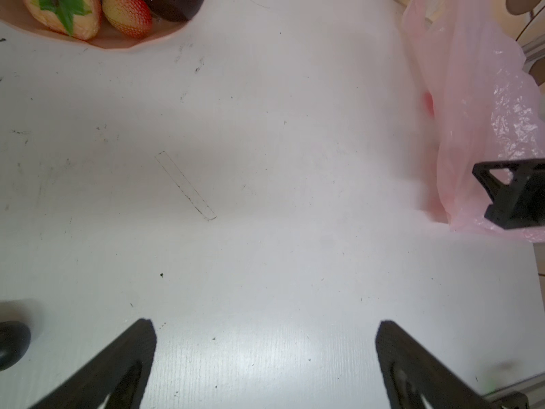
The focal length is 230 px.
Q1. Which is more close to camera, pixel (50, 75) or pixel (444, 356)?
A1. Pixel (50, 75)

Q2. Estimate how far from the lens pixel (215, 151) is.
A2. About 27 centimetres

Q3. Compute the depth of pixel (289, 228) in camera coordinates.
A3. About 30 centimetres

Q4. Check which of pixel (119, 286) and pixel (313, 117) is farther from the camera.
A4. Pixel (313, 117)

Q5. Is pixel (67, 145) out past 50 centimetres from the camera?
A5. No

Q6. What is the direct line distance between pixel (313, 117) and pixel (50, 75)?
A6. About 31 centimetres

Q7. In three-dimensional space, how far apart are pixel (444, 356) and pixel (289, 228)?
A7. About 34 centimetres

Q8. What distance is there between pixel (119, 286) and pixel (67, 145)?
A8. About 14 centimetres

